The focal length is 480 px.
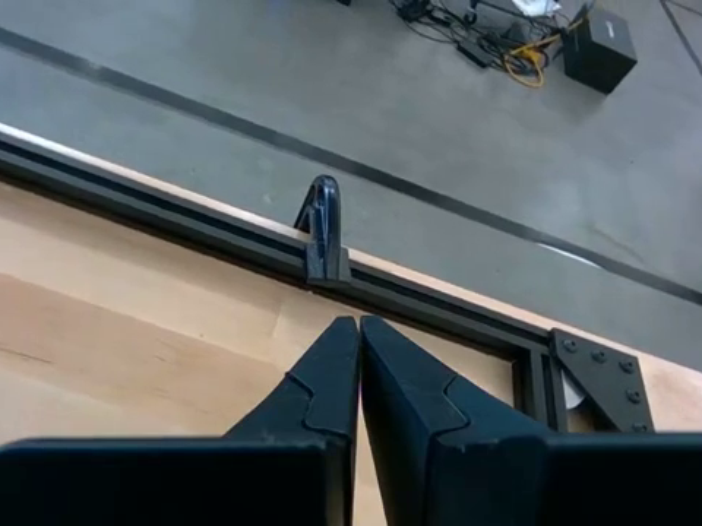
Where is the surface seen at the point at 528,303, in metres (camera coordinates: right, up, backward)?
(0.580, -0.132, -1.598)

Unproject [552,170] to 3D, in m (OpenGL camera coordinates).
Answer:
(0.868, 0.403, -2.111)

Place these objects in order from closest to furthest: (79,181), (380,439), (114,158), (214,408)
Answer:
(380,439) → (214,408) → (79,181) → (114,158)

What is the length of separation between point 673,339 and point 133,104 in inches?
79.81

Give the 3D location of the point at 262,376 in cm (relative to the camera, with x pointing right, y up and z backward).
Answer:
(-4.7, -5.9, -24.7)

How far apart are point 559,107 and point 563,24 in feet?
2.558

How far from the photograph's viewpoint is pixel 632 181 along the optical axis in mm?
2268

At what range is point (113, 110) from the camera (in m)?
1.497

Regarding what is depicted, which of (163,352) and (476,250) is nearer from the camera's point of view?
(163,352)

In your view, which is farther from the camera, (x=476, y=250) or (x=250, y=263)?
(x=476, y=250)

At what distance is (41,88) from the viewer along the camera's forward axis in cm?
145.5

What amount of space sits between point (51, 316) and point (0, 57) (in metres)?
1.744

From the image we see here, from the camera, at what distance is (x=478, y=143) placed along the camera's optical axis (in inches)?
80.65

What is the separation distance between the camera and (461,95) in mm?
2235

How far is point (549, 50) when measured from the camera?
282.5cm

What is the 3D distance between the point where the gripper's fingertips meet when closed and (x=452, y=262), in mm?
1519

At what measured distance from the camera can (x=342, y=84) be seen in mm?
1995

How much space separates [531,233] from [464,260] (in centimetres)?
37.5

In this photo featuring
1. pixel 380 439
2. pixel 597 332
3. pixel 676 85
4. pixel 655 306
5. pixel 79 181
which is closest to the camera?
pixel 380 439

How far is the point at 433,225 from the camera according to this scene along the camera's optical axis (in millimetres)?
1666

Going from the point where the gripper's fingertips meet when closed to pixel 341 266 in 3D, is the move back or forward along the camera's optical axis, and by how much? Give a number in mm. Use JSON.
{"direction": "forward", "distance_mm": 159}

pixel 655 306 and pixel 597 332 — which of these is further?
pixel 655 306

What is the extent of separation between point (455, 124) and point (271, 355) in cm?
200.1

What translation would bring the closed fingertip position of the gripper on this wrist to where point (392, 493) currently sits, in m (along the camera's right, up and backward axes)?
(0.003, -0.020, 0.030)

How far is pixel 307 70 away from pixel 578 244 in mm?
1281

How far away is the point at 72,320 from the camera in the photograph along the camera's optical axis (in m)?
0.229

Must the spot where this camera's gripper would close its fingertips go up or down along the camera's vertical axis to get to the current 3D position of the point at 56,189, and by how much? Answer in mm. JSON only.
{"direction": "up", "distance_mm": 60}
